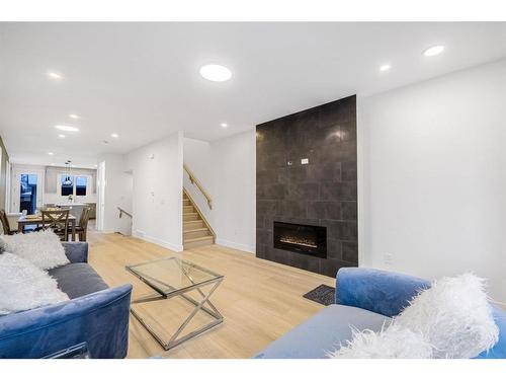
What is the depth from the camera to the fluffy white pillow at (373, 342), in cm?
69.0
